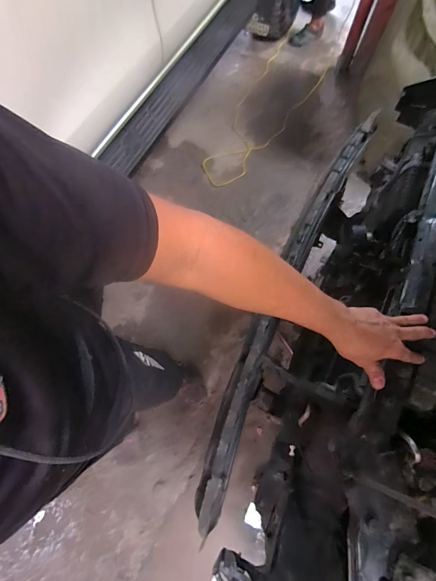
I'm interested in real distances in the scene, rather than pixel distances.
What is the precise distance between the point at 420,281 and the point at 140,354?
564mm

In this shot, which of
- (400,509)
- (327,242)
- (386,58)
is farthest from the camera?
(386,58)

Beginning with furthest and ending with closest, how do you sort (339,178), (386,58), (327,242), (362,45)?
(362,45)
(386,58)
(327,242)
(339,178)

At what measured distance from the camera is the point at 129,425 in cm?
121.3

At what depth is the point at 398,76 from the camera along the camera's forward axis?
5.135 feet

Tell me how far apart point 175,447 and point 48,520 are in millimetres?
519

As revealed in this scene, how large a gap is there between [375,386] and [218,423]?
0.38 meters

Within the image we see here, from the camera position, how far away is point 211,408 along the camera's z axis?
123.4cm

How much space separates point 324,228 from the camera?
1.15 metres

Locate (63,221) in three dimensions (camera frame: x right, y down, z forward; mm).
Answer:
(-108, -48, 218)

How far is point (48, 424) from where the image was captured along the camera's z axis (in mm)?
293

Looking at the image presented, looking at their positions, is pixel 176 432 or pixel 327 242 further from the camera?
pixel 327 242

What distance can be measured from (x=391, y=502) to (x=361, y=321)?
241mm

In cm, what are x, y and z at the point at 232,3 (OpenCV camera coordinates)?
(7.4, -141.8, 153.7)

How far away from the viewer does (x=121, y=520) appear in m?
1.12

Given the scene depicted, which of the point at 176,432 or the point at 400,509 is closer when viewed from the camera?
the point at 400,509

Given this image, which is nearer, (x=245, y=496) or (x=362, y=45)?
(x=245, y=496)

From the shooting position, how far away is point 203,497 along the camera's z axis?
61.6 cm

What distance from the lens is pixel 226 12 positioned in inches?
60.86

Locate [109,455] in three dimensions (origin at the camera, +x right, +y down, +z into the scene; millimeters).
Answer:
(-421, 646, 1185)

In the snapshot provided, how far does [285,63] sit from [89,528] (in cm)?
277.8

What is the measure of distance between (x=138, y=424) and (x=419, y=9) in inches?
84.82

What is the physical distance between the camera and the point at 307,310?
36.8 centimetres
